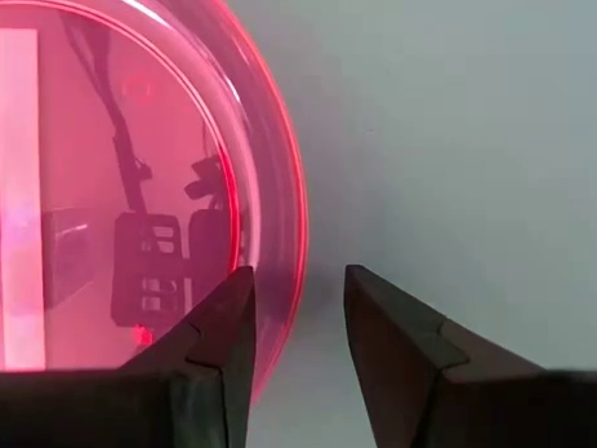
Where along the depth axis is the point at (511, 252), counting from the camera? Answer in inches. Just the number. 5
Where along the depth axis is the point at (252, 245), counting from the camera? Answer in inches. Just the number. 5
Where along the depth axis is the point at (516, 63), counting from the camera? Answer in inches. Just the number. 4
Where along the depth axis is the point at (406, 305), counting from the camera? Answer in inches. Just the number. 3
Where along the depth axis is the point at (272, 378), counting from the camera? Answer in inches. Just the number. 5
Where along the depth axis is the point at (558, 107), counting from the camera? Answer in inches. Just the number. 4
